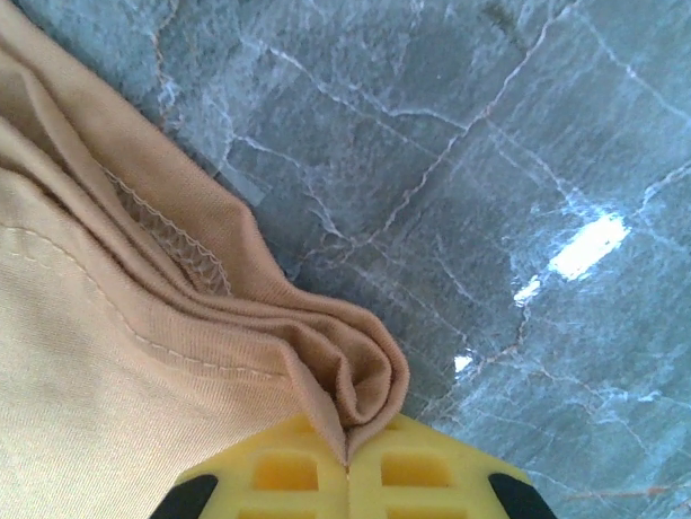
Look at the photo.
[INFO] camera-to-point <193, 455> distance (centimeters): 9.7
[INFO] point <479, 71> camera distance (centimeters): 6.9
[INFO] point <274, 370> depth from viewpoint (centimeters): 8.5
